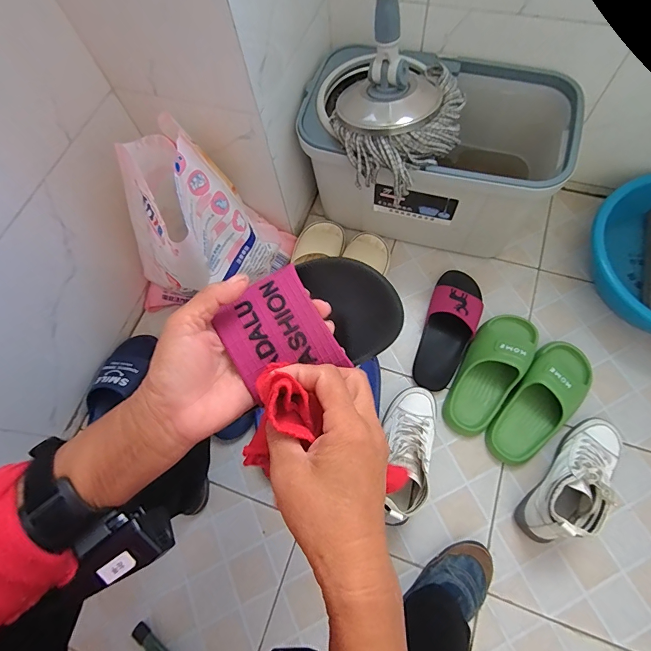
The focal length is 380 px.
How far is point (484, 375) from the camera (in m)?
0.659
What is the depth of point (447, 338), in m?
0.702
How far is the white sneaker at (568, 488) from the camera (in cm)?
60.8
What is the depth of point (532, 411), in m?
0.638
